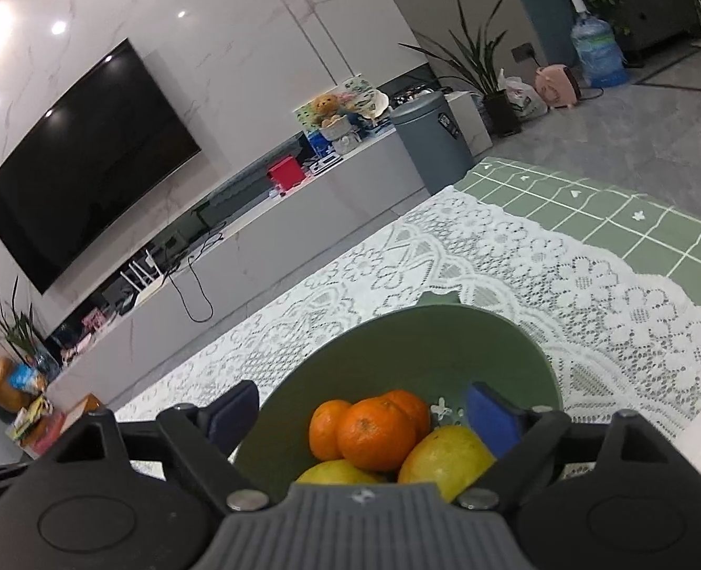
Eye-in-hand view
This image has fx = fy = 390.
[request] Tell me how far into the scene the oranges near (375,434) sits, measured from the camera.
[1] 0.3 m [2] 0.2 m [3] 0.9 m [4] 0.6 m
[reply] [2]
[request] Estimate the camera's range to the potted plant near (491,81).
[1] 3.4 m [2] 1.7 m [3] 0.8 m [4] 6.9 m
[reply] [2]
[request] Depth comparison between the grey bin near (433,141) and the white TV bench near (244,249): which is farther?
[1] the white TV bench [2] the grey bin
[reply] [1]
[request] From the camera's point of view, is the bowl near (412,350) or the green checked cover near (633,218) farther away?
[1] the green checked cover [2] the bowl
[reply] [1]
